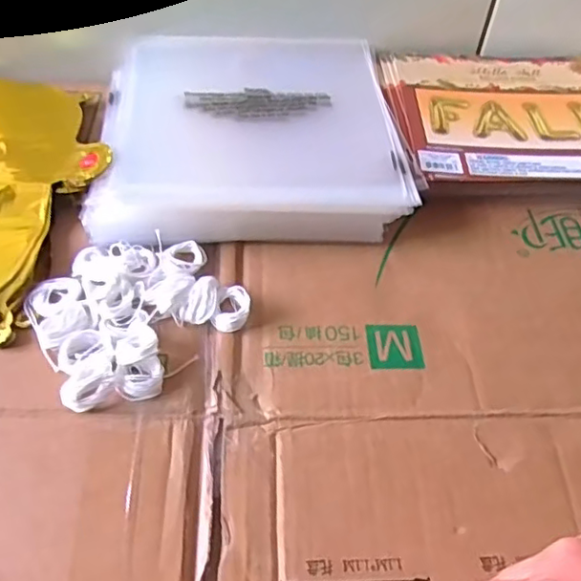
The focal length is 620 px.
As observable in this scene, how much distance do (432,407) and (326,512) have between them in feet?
0.291

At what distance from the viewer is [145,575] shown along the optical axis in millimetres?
302

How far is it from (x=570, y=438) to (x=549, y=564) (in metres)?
0.125

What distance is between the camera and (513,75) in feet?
1.788

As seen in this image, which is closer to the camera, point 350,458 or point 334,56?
point 350,458

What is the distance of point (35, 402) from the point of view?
354 mm

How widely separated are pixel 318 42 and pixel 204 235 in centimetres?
25.1

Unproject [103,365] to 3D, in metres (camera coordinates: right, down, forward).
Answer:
(-0.109, 0.044, 0.360)

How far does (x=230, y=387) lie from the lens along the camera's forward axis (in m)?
0.366

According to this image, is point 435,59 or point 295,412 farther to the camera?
point 435,59

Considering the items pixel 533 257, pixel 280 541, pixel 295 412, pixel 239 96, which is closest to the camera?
pixel 280 541

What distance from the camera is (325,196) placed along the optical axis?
0.432 meters

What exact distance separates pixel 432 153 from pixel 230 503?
0.294 meters

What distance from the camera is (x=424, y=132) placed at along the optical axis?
0.485 m

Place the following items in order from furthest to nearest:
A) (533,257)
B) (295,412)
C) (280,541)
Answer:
(533,257), (295,412), (280,541)

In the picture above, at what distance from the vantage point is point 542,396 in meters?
0.365

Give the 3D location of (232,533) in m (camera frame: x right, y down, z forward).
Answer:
(-0.030, 0.125, 0.317)

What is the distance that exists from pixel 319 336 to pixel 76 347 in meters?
0.148

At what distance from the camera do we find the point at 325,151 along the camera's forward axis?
465mm

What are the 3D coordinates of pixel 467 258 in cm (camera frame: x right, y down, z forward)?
(12.6, -2.3, 43.9)

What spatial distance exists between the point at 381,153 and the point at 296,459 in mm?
240

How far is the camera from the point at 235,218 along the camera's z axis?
1.401ft
